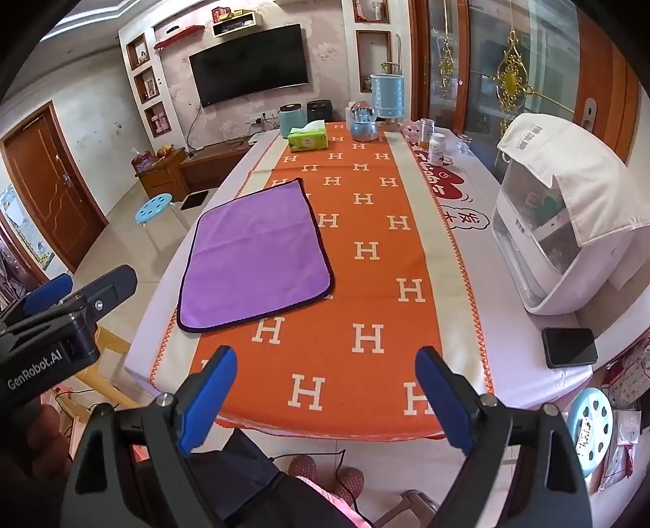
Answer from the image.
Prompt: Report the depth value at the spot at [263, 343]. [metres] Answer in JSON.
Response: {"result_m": 0.351}

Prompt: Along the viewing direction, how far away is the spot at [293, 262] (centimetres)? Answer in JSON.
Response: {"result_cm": 44.2}

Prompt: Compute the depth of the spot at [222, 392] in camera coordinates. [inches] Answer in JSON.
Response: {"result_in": 3.8}

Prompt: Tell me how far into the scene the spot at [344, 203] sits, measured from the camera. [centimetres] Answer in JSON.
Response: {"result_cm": 55.1}

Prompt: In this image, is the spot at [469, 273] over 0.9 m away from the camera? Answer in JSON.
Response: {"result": false}

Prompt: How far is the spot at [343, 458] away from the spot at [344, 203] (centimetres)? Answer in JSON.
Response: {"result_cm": 92.8}

